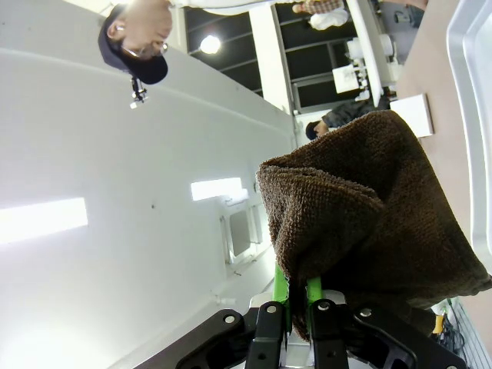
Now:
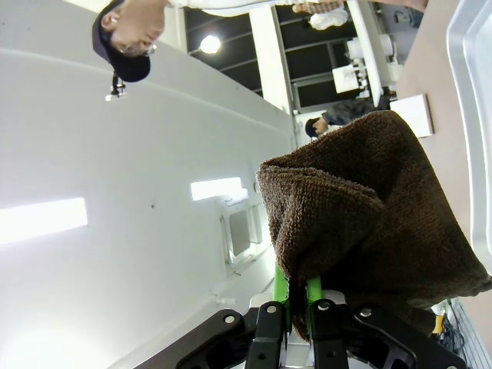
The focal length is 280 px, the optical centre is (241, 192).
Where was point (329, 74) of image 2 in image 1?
[329, 75]
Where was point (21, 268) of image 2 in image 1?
[22, 268]
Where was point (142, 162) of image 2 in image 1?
[142, 162]
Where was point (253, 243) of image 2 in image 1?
[253, 243]
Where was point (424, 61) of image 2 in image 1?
[424, 60]
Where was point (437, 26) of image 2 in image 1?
[437, 26]
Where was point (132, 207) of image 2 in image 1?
[132, 207]
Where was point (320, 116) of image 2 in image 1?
[320, 119]
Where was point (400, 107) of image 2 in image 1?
[400, 107]
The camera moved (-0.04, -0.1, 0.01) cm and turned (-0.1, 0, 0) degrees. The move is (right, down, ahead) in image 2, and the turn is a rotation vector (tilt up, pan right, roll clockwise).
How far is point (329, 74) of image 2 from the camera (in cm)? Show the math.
Match in image 1: (329, 75)
Lens distortion: too large to triangulate
Depth by eye: about 549.7 cm
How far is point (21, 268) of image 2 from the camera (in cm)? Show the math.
Match in image 1: (22, 268)
Lens distortion: too large to triangulate
Depth by eye: about 115.9 cm
